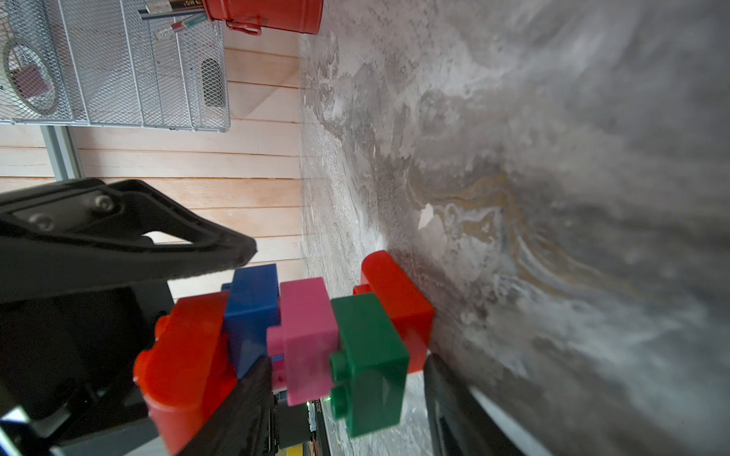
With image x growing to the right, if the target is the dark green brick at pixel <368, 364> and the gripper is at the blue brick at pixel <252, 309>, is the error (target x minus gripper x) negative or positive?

positive

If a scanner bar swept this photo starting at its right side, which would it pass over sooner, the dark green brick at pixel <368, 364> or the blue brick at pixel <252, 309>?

the dark green brick

